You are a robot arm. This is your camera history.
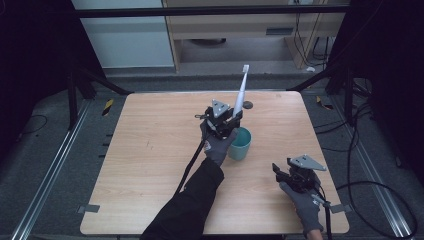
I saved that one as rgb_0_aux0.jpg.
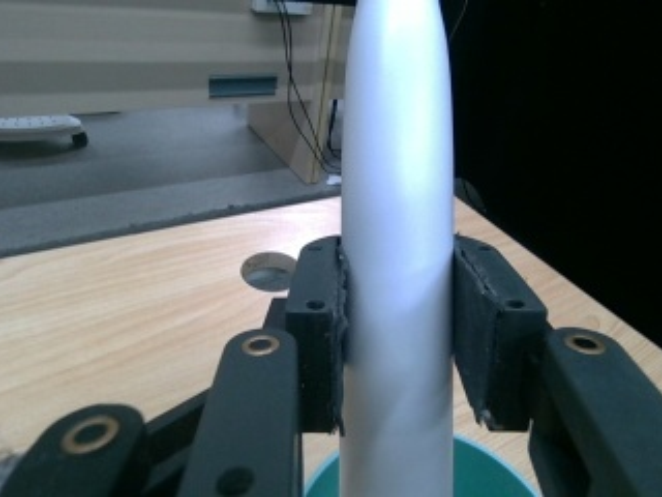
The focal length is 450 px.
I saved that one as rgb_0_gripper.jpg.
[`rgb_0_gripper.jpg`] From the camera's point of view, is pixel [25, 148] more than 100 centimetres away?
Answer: yes
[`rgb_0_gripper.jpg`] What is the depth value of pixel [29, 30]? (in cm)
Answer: 100.0 centimetres
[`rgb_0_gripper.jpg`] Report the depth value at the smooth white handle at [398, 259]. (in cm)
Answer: 9.1 centimetres
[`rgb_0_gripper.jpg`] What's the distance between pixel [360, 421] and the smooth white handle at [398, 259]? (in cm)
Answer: 3.4 centimetres
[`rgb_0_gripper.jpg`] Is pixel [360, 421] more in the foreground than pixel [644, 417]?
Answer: no
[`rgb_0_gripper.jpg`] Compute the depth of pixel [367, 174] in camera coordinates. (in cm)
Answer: 9.2 centimetres
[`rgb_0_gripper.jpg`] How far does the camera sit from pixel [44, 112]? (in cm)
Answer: 110.7 centimetres
